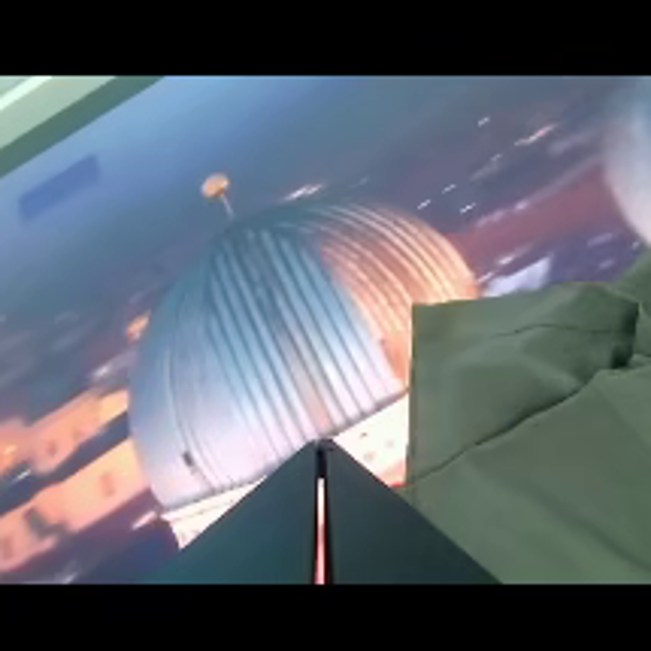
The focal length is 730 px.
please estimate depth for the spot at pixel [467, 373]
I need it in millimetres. Somewhere near 493 millimetres.
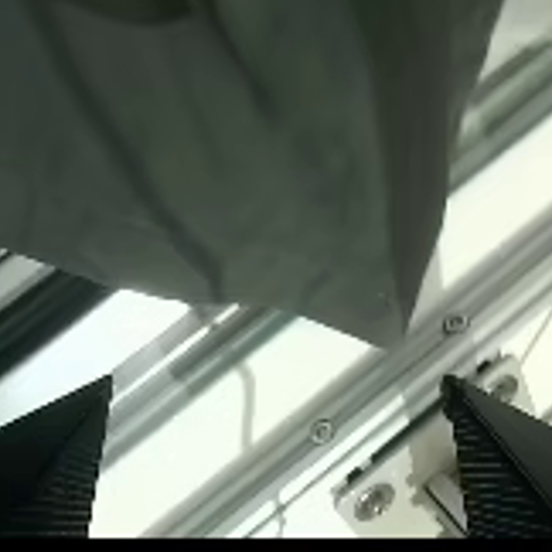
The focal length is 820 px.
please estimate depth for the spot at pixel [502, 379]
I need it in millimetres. Somewhere near 391 millimetres.
